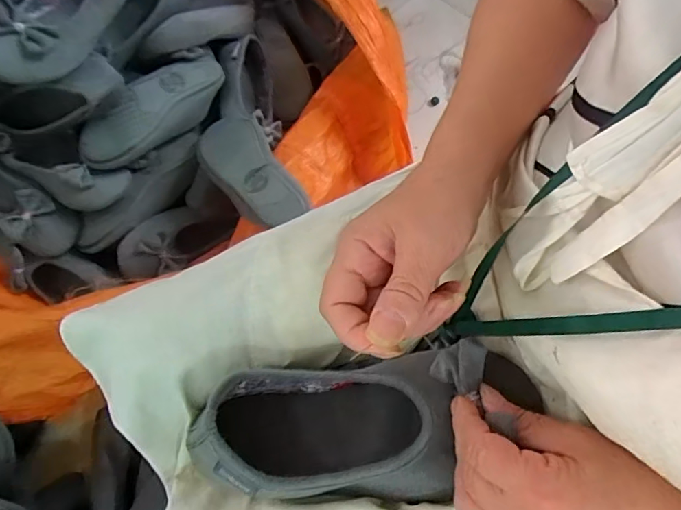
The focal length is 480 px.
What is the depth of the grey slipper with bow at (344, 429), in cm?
32.3
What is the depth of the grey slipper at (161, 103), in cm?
73.3
